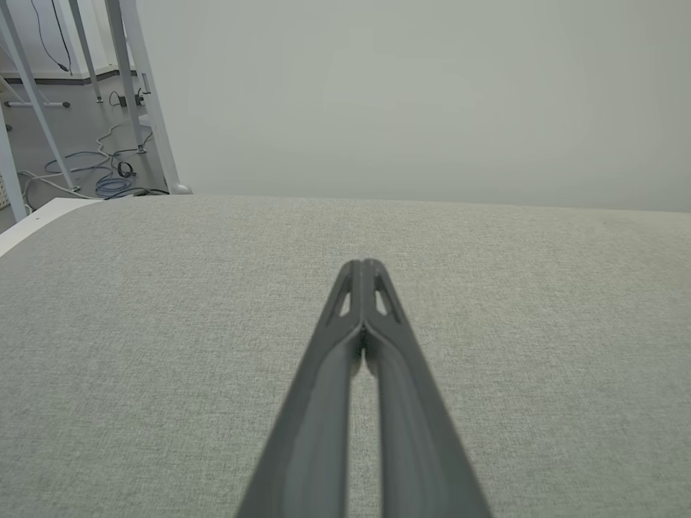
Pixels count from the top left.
distance camera point [181, 351]
Round it. Reply in plain English.
That's 0.25 meters.

Let me know the depth of point [586, 482]. Round it. Reply in plain English.
Maybe 0.19 meters.

i need the depth for point [471, 413]
Round it. Reply in plain English.
Roughly 0.22 meters from the viewpoint.

Camera-to-point [86, 247] range? Round it. Reply in plain English.
About 0.36 meters from the camera.

Could you check which is nearer to the camera, point [98, 390] or point [318, 71]? Reply in plain English.
Should be point [98, 390].

